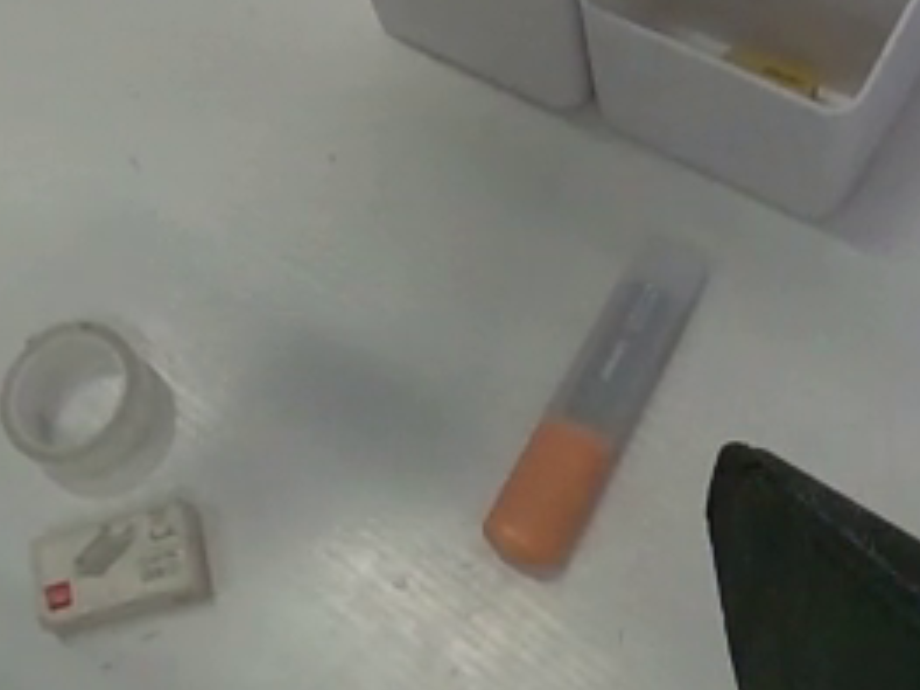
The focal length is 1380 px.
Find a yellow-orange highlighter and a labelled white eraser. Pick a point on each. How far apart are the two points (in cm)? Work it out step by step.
Yellow-orange highlighter: pixel (540, 513), depth ≈ 41.4 cm
Labelled white eraser: pixel (131, 565), depth ≈ 43.7 cm
Offset across the image ≈ 12.9 cm
Depth offset = 43.7 - 41.4 = 2.3 cm
Total distance = √(offset across the image² + depth offset²) = √(12.9² + 2.3²) = 13.1 cm
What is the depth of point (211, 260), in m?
0.494
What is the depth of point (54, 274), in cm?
50.6
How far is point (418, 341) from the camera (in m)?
0.463
